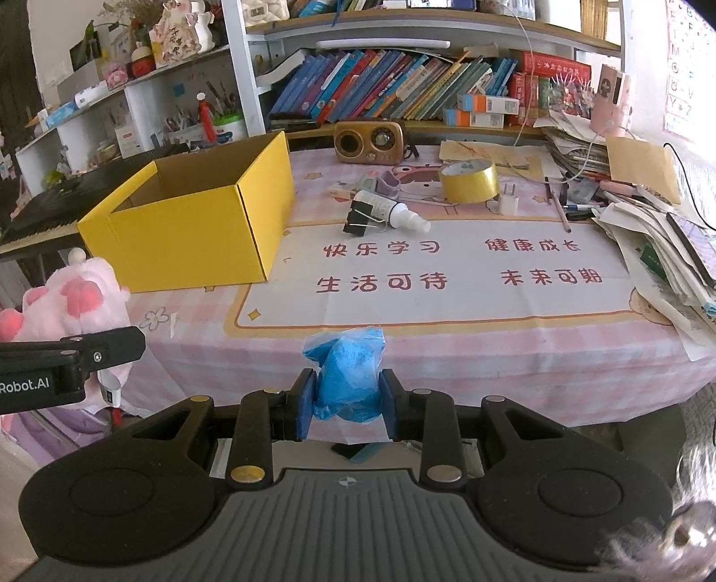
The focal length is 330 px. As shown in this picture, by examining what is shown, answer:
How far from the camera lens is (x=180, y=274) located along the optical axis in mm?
357

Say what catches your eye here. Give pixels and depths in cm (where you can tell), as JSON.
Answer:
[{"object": "brown radio", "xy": [369, 141], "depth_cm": 57.1}, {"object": "clear plastic bag", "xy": [347, 372]}, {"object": "white spray bottle", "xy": [392, 213], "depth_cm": 39.8}, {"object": "yellow tape roll", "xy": [470, 181], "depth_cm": 40.9}, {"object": "pink checked tablecloth", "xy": [448, 349], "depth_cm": 27.0}, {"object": "white plug", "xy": [508, 202], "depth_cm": 41.4}]

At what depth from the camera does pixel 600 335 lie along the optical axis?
25.2cm

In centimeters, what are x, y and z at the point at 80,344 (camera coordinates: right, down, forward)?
(-11.4, 2.0, 11.0)

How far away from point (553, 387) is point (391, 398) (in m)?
0.26

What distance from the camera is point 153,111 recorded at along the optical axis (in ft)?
2.69

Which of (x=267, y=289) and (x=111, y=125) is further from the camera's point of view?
(x=111, y=125)

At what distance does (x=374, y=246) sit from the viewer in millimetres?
391

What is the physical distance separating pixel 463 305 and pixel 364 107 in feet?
2.10

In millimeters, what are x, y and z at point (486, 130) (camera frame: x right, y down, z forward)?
(328, -386, 657)

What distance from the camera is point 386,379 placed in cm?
12.0

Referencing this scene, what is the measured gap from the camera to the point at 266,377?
0.31 metres

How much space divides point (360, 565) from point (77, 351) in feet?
0.45

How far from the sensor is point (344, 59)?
0.65 metres

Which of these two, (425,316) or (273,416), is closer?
(273,416)

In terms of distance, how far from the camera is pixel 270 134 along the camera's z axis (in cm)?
43.8

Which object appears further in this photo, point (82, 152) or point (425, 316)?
point (82, 152)

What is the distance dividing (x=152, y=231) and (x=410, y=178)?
16.27 inches
